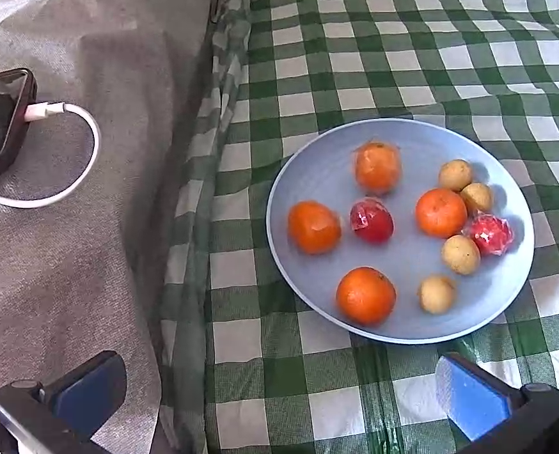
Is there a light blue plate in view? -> yes
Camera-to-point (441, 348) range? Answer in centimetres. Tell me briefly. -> Point (441, 348) sits about 29.5 cm away.
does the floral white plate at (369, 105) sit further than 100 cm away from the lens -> I don't see any floral white plate in this image.
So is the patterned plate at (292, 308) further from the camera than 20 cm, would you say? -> I'd need a view that shows the patterned plate, and this one doesn't.
